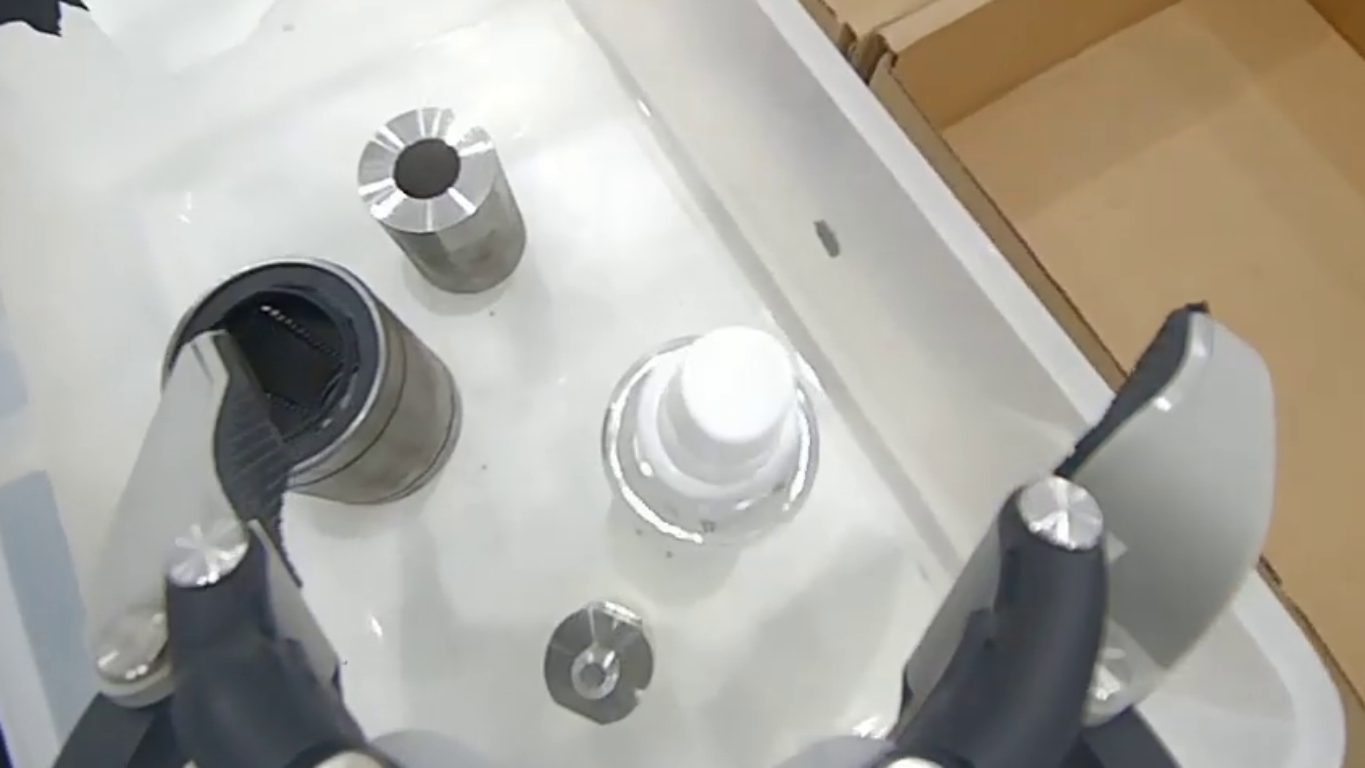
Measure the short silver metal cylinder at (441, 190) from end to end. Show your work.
Physical size ≈ 5.7 cm
Opposite edges: (386, 122), (510, 273)
Size in pixels = √((510 − 386)² + (273 − 122)²) = 195 px
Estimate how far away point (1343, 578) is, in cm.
21.3
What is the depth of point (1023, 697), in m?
0.068
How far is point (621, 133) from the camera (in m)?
0.267
